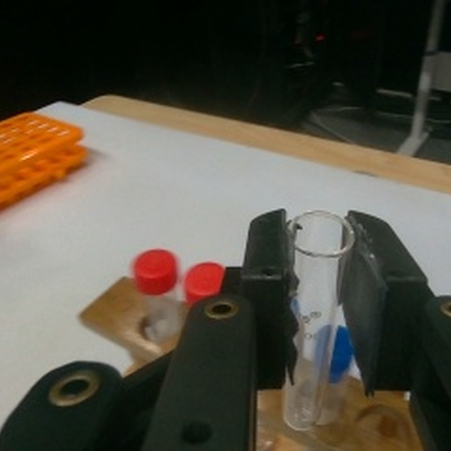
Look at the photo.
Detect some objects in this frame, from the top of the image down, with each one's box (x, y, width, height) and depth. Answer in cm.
- red-capped vial: [132, 248, 50, 94], 17.8 cm
- red-capped vial: [184, 261, 40, 45], 17.2 cm

